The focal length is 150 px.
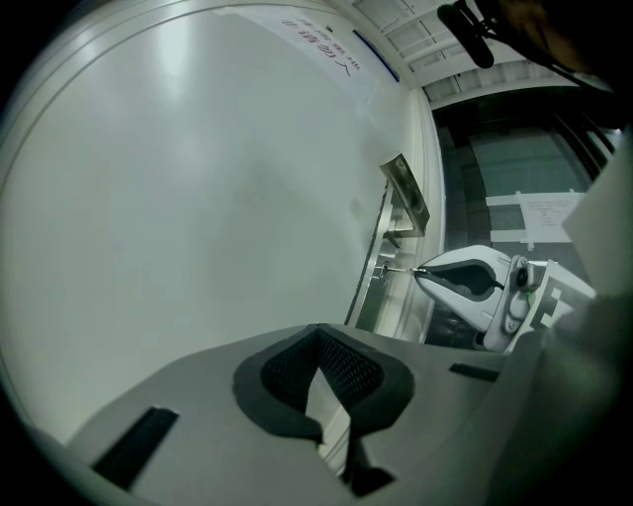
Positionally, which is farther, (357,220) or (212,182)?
(357,220)

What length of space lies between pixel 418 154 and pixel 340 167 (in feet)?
1.073

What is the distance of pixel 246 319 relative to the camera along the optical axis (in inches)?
4.34

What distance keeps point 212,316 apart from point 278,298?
0.185ft

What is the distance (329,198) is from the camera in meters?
0.159

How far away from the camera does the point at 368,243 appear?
201mm

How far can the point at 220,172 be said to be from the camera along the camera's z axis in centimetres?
9.5

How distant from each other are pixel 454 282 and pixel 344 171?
191mm

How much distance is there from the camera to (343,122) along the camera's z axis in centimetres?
17.2

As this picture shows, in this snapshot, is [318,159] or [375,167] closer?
[318,159]

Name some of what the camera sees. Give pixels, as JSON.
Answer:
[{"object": "thin metal key", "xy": [398, 270]}]

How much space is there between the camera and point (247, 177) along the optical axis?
10.8cm

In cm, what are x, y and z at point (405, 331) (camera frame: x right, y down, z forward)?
(14.8, 13.7, 21.6)

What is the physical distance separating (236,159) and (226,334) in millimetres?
142

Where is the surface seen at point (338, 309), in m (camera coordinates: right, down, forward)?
(0.025, 0.070, 0.170)

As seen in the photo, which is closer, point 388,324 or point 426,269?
point 426,269

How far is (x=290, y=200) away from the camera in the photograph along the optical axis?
0.432ft

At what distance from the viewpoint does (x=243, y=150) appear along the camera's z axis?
10.4cm
